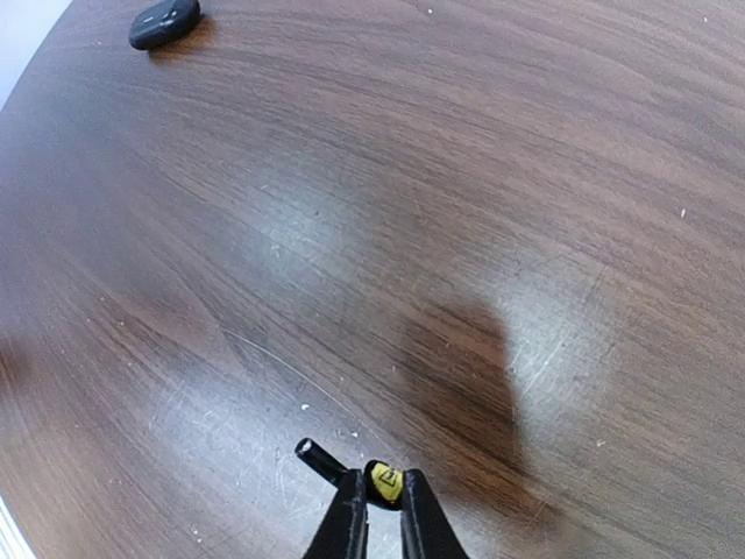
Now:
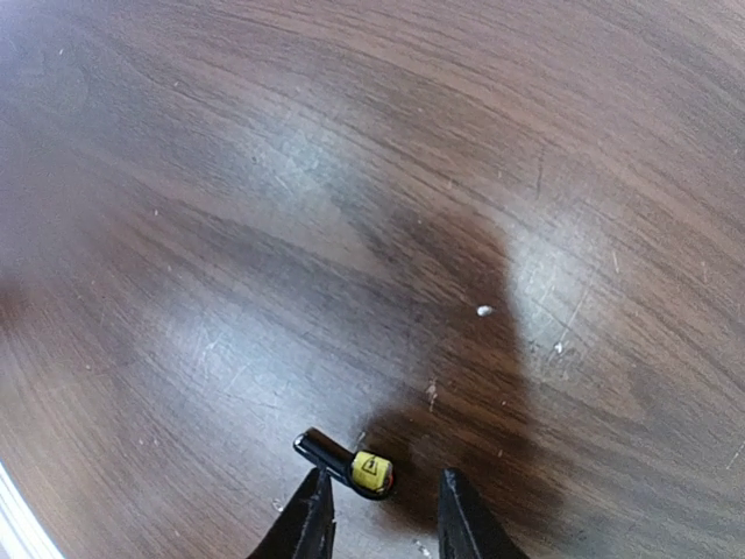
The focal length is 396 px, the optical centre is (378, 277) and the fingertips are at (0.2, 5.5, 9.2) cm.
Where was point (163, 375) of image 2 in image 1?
[132, 435]
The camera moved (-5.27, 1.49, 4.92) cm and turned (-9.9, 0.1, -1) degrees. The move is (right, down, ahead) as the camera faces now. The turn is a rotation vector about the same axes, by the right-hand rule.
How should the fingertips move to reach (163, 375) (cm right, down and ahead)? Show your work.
In image 1: (132, 435)
Lens distortion: too large to triangulate
Estimated depth ≈ 12.5 cm
Right of the camera ≈ -7.7 cm
Down from the camera ≈ 3.5 cm
Offset = (right, down, depth) − fingertips = (-7.7, 3.5, 12.5) − (0.2, 5.5, 9.2) = (-7.9, -2.0, 3.3) cm
Would closing now pinch that exact spot? no
